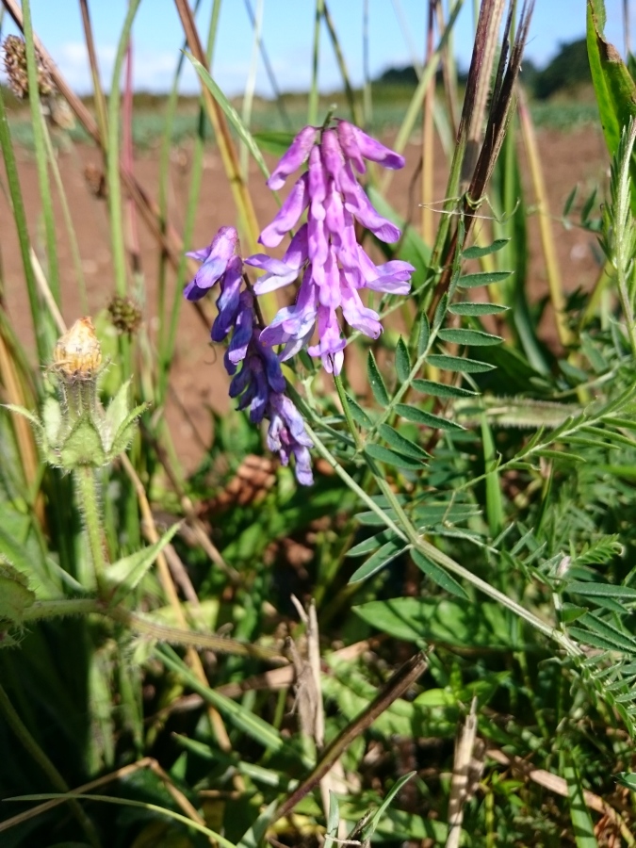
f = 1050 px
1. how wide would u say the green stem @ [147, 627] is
0.4 centimetres
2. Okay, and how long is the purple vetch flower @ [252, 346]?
5.5 centimetres
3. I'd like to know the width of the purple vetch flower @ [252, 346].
1.9 centimetres
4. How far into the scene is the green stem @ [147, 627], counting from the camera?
24.9 centimetres
